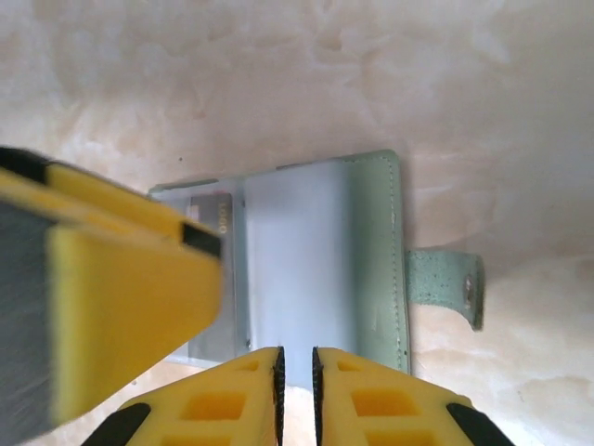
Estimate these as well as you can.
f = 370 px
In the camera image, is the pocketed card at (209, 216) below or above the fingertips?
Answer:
Above.
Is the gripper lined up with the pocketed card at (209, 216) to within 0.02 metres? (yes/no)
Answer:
no
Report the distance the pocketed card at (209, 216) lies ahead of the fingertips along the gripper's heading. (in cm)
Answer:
11.0 centimetres forward.
